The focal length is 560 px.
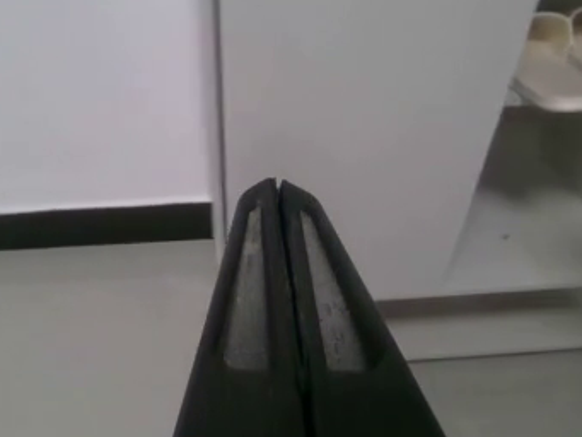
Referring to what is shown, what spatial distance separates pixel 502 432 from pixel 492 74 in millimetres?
469

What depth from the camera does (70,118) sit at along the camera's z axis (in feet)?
2.498

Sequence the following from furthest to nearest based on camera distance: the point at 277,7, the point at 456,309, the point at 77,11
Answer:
the point at 456,309
the point at 77,11
the point at 277,7

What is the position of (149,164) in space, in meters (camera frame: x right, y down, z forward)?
(-0.218, -0.081, 0.828)

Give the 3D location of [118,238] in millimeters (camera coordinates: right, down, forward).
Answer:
(-285, 33, 889)

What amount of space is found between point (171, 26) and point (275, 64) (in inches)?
11.94

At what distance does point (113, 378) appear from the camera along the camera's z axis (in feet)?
2.406

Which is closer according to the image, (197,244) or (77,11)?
(77,11)

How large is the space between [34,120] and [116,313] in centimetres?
30.3

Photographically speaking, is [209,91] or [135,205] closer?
[209,91]

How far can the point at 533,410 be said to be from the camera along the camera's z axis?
0.765m

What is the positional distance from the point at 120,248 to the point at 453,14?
2.066 ft

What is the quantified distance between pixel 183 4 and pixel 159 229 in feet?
1.190

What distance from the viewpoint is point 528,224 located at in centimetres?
79.1

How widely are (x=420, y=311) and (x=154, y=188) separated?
434mm

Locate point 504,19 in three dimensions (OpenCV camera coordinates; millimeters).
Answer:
(174, -164, 481)

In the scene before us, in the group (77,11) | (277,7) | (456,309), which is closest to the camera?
(277,7)

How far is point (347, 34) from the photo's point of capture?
0.465 meters

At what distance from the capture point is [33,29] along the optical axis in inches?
26.77

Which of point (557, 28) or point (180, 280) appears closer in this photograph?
point (557, 28)

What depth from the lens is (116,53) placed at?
2.357ft

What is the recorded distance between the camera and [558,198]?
0.827 m

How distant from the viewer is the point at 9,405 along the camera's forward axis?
69.0 centimetres
